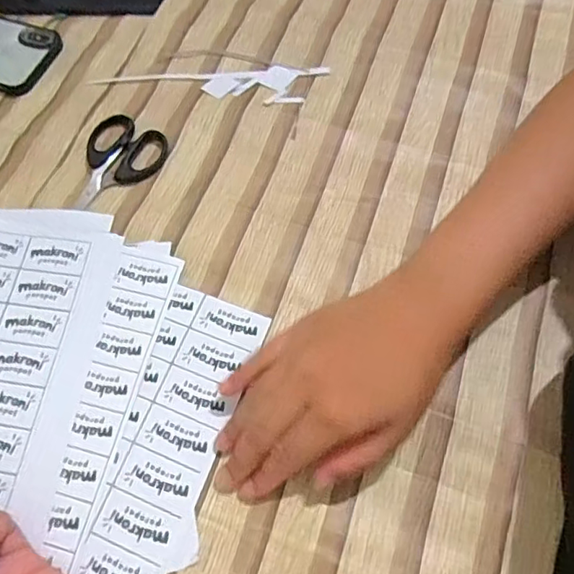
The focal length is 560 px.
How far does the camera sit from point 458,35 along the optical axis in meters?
0.498

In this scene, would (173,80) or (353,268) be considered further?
(173,80)

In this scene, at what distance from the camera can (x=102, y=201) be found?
1.346 ft

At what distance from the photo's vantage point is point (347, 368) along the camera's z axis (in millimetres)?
294

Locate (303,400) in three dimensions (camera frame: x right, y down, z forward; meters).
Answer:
(0.008, 0.059, 0.298)

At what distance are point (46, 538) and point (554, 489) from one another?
29.0cm

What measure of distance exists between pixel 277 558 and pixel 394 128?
319mm

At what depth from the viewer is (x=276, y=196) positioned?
0.417 m

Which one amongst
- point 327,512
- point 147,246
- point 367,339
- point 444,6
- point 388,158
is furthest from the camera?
point 444,6

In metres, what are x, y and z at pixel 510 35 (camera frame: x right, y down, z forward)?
(0.200, -0.225, 0.499)

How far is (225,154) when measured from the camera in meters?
0.435

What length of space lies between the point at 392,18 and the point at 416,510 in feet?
1.347

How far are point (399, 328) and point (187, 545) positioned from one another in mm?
169

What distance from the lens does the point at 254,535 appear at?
324 millimetres

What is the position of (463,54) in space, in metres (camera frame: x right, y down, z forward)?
(0.152, -0.202, 0.483)

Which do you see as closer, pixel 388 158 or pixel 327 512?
pixel 327 512

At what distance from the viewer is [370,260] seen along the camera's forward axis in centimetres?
39.7

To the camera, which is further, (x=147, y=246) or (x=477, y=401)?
(x=147, y=246)

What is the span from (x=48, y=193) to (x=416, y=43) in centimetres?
33.4

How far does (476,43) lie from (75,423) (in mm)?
449

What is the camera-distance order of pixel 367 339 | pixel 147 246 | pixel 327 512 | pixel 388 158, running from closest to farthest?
pixel 367 339, pixel 327 512, pixel 147 246, pixel 388 158

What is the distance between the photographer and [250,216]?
411mm

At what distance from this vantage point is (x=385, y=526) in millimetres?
325
